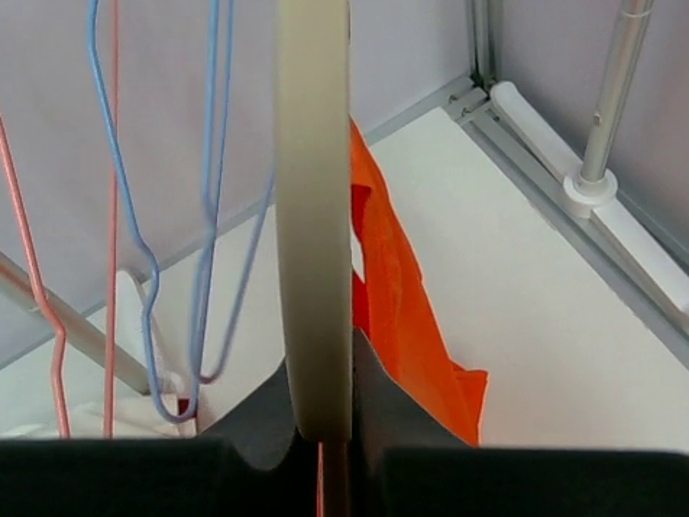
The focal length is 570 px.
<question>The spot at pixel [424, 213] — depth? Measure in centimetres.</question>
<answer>66.9 centimetres</answer>
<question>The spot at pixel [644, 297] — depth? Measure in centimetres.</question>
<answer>56.7 centimetres</answer>
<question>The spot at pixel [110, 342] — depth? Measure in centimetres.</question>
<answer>50.3 centimetres</answer>
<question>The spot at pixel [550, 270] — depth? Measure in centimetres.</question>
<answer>59.8 centimetres</answer>
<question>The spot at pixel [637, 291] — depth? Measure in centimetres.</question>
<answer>57.1 centimetres</answer>
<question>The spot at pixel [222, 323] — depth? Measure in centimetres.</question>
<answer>66.1 centimetres</answer>
